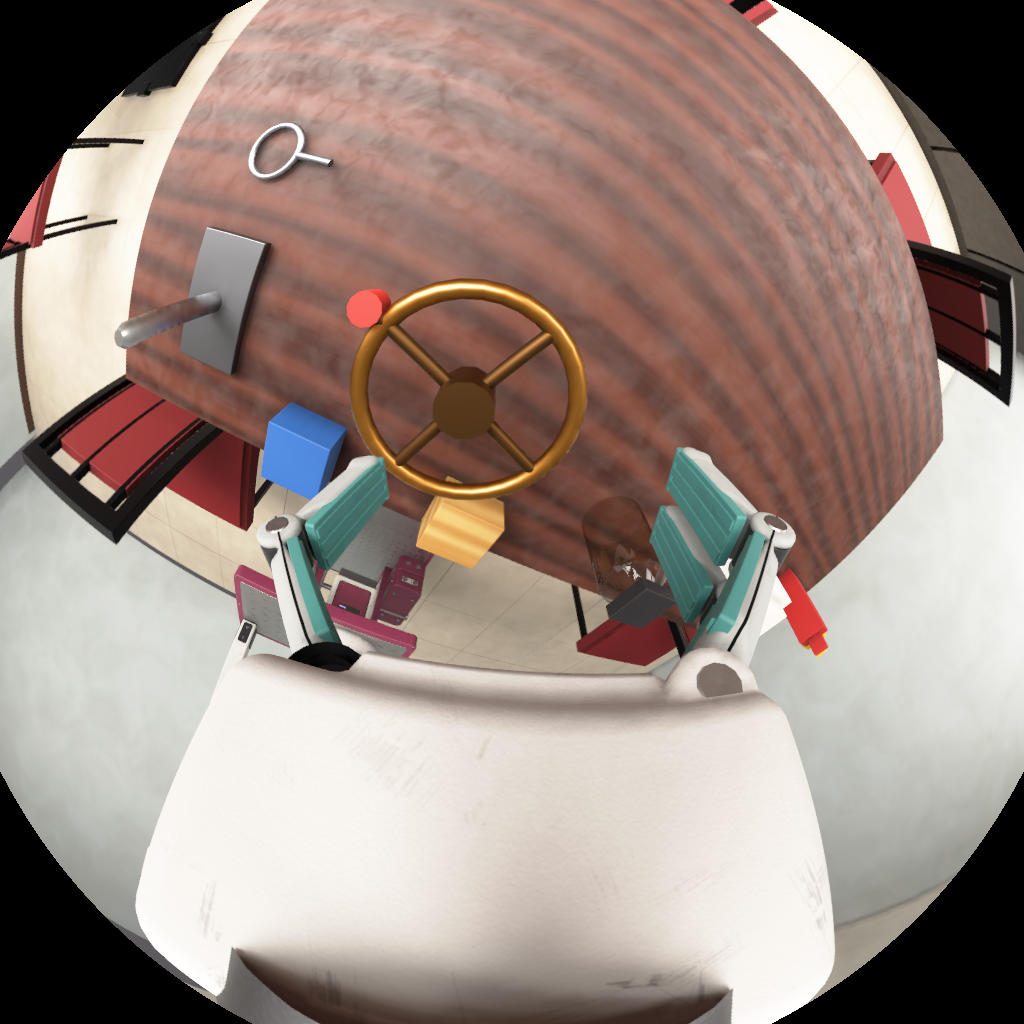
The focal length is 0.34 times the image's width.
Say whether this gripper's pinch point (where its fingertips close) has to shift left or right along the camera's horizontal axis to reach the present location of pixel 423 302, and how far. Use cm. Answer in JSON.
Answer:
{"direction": "left", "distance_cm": 6.6}

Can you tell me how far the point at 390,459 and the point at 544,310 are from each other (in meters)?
0.177

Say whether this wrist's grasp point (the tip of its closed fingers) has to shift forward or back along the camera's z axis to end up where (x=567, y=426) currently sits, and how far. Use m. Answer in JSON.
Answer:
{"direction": "forward", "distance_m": 0.145}

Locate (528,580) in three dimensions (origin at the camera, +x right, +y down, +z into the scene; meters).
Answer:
(0.088, 0.366, 1.821)

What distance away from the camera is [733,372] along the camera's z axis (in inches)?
14.51

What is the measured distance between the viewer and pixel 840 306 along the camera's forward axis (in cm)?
27.9

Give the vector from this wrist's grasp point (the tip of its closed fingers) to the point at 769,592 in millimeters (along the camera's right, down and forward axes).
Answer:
(54, 27, -68)

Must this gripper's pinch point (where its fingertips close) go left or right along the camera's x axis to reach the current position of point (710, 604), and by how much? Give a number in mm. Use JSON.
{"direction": "right", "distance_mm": 59}

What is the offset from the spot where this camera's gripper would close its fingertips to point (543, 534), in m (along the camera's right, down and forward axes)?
(0.045, 0.044, 0.408)

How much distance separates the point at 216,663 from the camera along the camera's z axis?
1558mm

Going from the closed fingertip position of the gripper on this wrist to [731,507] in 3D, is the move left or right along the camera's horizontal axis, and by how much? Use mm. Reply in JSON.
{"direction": "right", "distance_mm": 57}

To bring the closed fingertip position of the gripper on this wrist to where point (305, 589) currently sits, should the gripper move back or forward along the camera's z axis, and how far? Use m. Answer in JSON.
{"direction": "back", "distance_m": 0.062}

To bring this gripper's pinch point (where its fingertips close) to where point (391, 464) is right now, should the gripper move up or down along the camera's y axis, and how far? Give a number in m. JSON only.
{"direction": "up", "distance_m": 0.033}

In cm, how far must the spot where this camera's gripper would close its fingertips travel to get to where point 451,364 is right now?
29.3

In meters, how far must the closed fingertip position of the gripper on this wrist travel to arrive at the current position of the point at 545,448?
0.322

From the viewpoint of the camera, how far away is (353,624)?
1.709 ft

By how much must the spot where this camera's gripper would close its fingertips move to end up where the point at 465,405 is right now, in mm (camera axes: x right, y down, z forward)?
(-38, -69, 114)

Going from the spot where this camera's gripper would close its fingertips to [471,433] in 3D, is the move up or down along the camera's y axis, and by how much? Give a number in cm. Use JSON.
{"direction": "up", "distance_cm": 5.1}

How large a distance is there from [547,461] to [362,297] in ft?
0.655
